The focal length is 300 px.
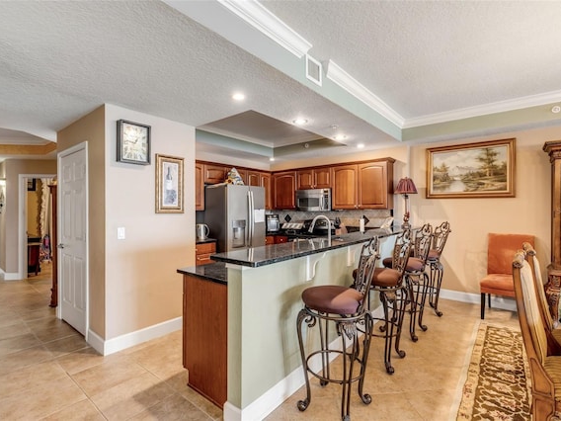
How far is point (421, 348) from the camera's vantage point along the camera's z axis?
289cm

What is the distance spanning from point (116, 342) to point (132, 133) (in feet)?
6.78

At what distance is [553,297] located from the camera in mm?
3252

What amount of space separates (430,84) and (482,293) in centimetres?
258

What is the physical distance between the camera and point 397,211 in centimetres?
483

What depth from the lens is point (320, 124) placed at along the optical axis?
3.57m

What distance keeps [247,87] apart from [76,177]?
2.29 metres

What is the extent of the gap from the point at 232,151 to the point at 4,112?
3063 mm

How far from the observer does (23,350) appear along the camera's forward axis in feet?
9.33

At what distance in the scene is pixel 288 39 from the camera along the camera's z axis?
7.27 feet

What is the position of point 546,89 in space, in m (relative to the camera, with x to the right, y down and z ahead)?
(3.00, -1.37, 3.39)

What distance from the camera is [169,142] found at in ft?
11.0

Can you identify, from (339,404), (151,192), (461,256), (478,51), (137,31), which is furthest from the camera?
(461,256)

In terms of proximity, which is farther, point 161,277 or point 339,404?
point 161,277

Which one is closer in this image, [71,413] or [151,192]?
[71,413]

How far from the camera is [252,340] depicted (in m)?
1.85

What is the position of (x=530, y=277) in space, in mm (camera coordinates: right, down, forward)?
(1350, 360, 1618)

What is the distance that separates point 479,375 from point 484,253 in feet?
7.68

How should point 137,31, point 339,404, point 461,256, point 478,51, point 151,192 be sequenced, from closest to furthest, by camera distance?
point 137,31 → point 339,404 → point 478,51 → point 151,192 → point 461,256

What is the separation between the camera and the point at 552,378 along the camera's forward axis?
1.48 metres

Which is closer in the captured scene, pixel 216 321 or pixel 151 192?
pixel 216 321

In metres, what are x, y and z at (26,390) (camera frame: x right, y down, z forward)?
(-1.92, 1.36, 2.20)

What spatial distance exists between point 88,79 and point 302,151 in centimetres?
376
